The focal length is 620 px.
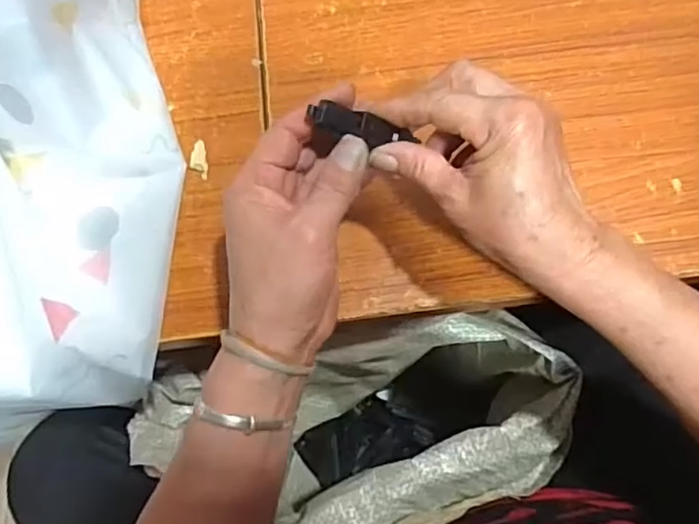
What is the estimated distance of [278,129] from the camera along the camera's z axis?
13.34 inches

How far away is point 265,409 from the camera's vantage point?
0.320m

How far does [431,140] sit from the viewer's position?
0.360 m

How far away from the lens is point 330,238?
0.319 metres

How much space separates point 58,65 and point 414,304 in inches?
10.65

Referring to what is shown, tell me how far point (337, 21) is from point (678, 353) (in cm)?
33.2

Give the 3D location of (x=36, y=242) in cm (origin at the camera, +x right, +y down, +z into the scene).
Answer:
(-20.7, -1.4, 42.3)

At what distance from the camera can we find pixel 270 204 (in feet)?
1.062

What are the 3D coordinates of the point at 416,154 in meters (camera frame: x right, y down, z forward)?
(0.036, -0.059, 0.330)

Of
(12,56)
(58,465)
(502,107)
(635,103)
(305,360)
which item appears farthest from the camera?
(58,465)

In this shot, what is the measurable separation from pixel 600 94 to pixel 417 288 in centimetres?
19.8

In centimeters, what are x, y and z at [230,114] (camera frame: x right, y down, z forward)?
(-8.7, -11.0, 45.4)

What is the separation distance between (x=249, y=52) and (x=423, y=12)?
0.136 m

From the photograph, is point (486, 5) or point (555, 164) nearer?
point (555, 164)

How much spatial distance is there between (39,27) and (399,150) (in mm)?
233

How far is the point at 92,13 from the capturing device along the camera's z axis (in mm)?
424

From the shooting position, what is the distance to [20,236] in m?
0.424

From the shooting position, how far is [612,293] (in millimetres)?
298

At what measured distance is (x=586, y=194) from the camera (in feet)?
1.371

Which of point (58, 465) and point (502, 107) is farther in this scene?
point (58, 465)

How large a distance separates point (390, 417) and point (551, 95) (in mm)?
364

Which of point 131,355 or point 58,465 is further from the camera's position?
point 58,465

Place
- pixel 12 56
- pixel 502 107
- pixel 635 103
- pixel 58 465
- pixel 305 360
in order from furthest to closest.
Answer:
pixel 58 465
pixel 635 103
pixel 12 56
pixel 305 360
pixel 502 107
